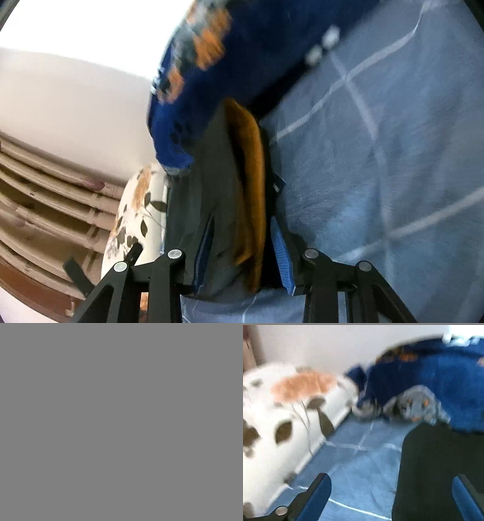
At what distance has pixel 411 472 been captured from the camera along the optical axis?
0.688 feet

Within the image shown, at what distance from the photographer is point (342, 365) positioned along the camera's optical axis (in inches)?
20.48

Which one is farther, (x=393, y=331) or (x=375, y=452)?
(x=393, y=331)

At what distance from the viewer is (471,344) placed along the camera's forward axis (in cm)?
30.6

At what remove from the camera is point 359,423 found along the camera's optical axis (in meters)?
0.39

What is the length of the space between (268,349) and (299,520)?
734 millimetres

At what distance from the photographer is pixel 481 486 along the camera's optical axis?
0.16 meters

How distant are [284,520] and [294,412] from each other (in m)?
0.30

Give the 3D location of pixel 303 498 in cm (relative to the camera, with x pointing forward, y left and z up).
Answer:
(8.3, 3.4, -4.0)

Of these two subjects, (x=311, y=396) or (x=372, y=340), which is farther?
(x=372, y=340)

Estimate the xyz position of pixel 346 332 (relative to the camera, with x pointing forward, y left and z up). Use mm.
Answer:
(455, 58, 262)

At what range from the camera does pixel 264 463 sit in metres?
0.27

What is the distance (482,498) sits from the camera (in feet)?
0.22

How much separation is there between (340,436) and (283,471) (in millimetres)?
144

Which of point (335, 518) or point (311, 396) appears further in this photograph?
point (311, 396)

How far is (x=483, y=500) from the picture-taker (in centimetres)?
6.6

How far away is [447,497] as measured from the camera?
168mm

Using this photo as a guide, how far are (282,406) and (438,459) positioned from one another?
12.93 inches

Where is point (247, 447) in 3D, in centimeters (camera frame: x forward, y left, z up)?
(27.0, 22.1, -4.3)

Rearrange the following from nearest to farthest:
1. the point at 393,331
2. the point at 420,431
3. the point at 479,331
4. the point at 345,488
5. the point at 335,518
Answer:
the point at 335,518
the point at 345,488
the point at 420,431
the point at 479,331
the point at 393,331

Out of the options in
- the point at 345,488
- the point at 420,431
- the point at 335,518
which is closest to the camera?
the point at 335,518

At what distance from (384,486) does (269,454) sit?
208 millimetres

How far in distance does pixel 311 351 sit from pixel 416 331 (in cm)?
34.3
